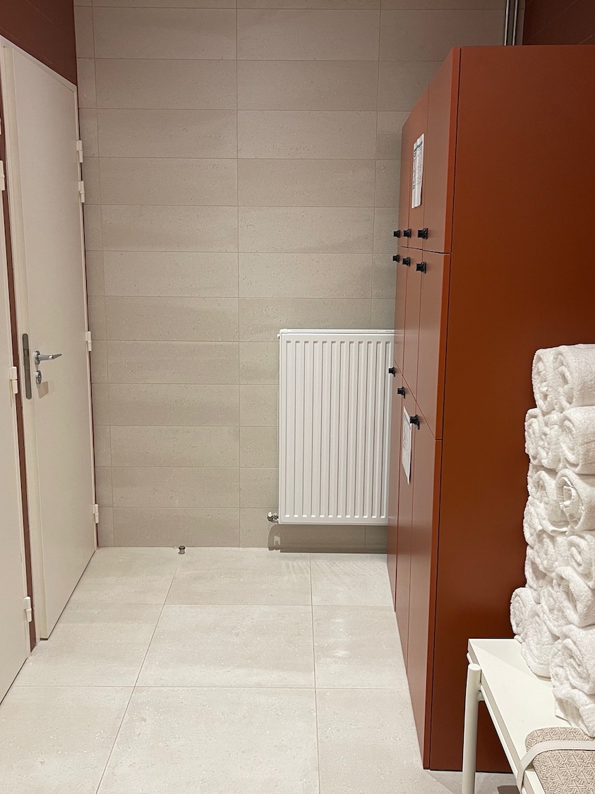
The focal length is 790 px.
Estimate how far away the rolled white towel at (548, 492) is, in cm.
192.0
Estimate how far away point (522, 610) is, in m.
2.066
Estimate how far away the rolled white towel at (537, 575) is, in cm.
204.2
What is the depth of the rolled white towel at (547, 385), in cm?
191.1
